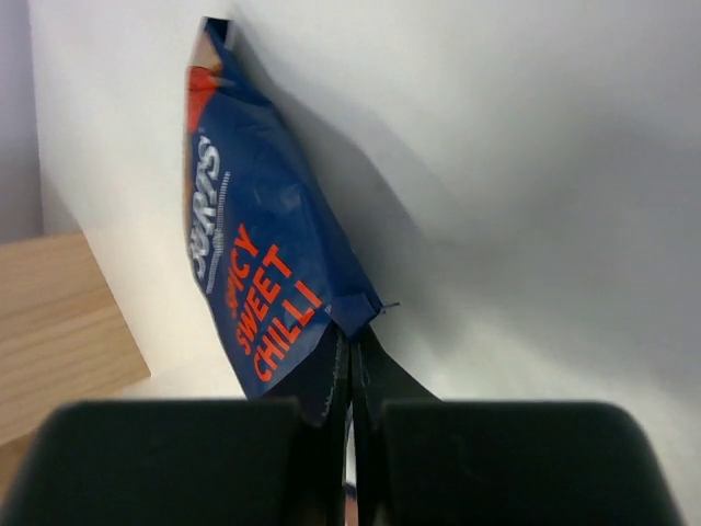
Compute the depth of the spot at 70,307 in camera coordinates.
0.465 m.
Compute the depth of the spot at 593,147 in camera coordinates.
0.108 m.
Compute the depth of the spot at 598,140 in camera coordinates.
0.107 m.
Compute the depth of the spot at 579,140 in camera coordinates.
0.110 m.
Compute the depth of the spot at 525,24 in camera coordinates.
0.111 m.
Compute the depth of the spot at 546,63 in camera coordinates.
0.110 m.
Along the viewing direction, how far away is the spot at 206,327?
0.321 m.
